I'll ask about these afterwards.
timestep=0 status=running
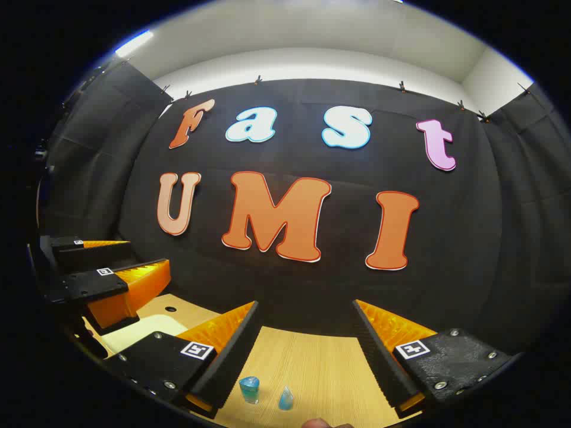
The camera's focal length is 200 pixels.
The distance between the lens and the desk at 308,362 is 45.6 cm.
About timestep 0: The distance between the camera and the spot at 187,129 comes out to 79.3 cm.
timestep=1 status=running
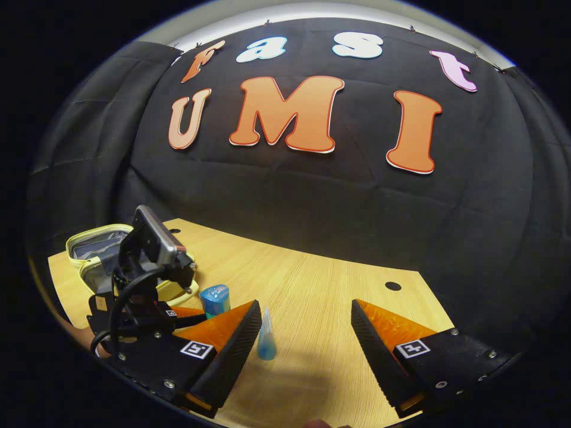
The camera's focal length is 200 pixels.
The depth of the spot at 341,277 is 54.0 cm.
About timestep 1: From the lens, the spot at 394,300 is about 42.7 cm away.
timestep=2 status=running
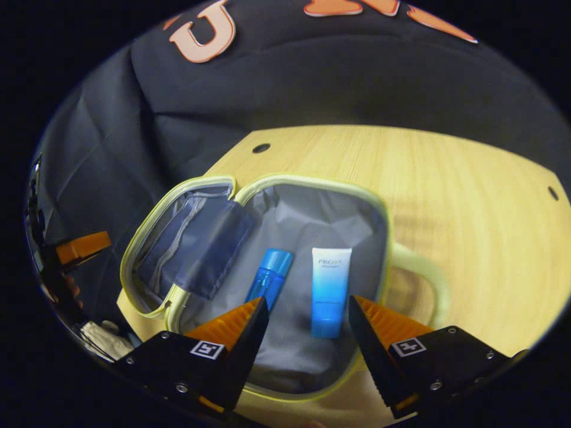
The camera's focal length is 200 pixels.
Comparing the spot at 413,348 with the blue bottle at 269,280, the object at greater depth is the blue bottle at 269,280.
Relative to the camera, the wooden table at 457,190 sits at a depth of 23.3 cm.
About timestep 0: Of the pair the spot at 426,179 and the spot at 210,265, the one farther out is the spot at 210,265.
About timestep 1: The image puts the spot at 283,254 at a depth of 66.2 cm.
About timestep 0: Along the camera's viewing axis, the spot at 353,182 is 59.5 cm out.
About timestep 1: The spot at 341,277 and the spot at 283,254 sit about 22.2 cm from each other.
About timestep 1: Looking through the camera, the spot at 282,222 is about 68.8 cm away.
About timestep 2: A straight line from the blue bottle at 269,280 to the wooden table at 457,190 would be 33.7 cm long.
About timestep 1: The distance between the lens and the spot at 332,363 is 23.3 cm.
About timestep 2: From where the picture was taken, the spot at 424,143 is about 32.9 cm away.
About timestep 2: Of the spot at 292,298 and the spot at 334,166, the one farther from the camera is the spot at 334,166.
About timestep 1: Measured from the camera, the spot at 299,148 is 57.4 cm away.
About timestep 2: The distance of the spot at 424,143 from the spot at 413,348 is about 45.0 cm.
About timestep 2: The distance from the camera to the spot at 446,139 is 32.0 cm.
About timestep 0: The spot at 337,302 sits 58.2 cm from the camera.
